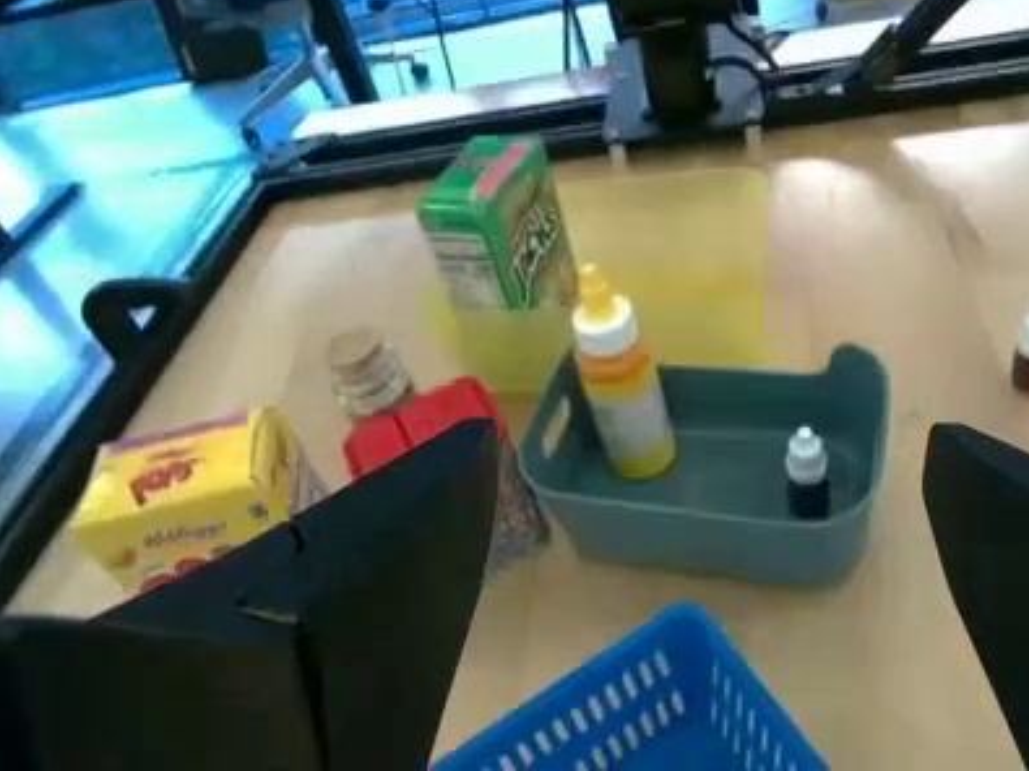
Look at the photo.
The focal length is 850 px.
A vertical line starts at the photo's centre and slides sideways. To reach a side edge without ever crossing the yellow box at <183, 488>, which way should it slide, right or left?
right
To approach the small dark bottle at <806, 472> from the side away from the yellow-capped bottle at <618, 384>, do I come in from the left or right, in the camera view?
right
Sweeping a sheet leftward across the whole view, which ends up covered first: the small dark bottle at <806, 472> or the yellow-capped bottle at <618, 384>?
the small dark bottle
